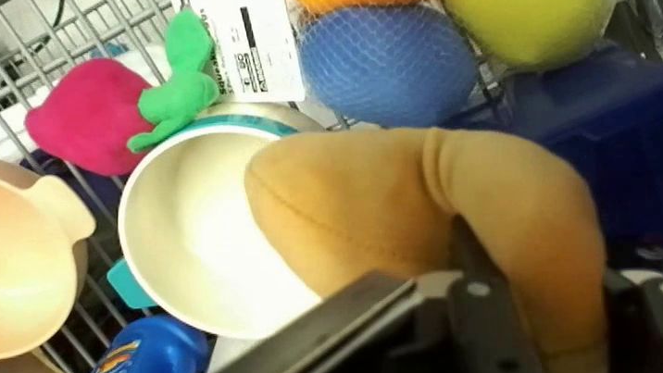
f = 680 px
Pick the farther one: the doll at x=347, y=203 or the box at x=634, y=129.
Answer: Of the doll at x=347, y=203 and the box at x=634, y=129, the one sitting further away is the box.
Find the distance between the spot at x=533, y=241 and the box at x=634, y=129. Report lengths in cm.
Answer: The straight-line distance between the spot at x=533, y=241 and the box at x=634, y=129 is 12 cm.
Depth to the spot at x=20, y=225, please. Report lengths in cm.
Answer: The camera is separated from the spot at x=20, y=225 by 42 cm.
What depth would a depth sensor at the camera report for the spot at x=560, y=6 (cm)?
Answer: Along the camera's viewing axis, the spot at x=560, y=6 is 29 cm out.
